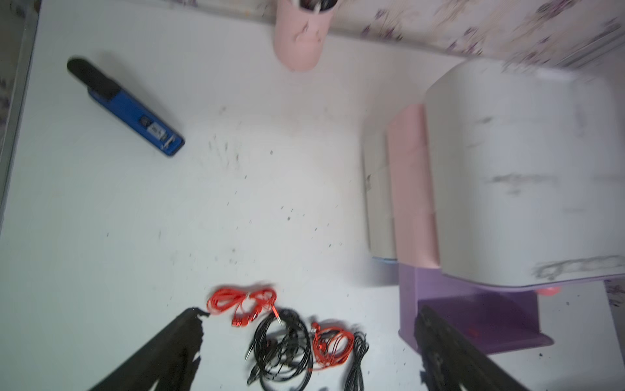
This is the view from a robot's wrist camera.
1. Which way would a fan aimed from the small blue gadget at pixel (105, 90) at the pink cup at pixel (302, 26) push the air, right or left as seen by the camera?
Right.
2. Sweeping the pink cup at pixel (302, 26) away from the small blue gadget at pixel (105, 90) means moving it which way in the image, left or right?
Right.
